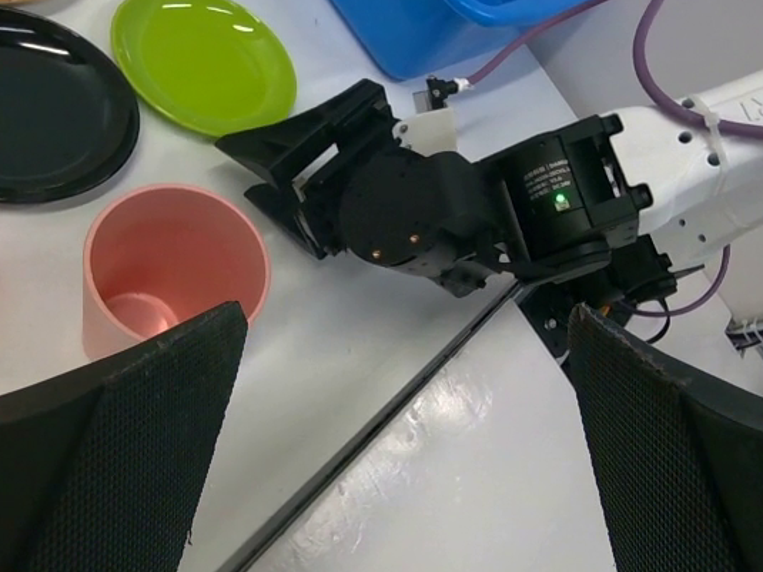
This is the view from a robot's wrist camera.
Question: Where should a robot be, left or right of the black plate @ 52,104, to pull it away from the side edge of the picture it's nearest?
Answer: right

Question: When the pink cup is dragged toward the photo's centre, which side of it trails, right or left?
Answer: left

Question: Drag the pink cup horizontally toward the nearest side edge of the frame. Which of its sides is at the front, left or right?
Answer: left

